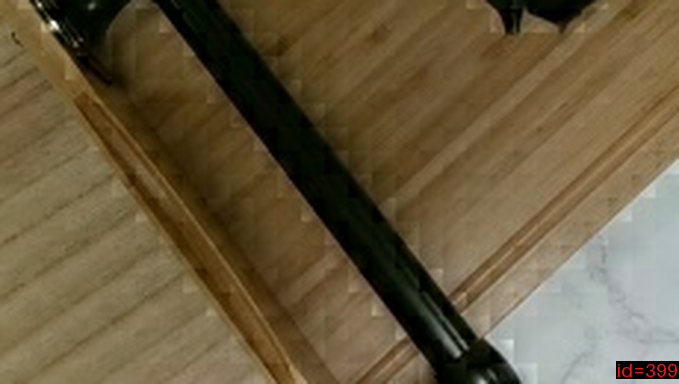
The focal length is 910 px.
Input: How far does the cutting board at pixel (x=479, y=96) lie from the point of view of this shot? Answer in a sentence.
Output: I'd say 434 mm.
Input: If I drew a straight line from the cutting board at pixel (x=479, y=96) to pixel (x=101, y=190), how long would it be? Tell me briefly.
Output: About 187 mm.
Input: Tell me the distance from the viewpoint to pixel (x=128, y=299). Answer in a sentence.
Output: I'd estimate 435 mm.
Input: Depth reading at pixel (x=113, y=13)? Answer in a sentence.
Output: I'd say 393 mm.
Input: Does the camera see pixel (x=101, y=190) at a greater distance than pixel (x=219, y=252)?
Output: Yes
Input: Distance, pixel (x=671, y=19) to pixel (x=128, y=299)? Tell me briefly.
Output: Roughly 291 mm.
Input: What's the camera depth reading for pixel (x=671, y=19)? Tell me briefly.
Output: Maybe 432 mm.
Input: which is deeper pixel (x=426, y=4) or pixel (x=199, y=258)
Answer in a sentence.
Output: The more distant is pixel (x=426, y=4).
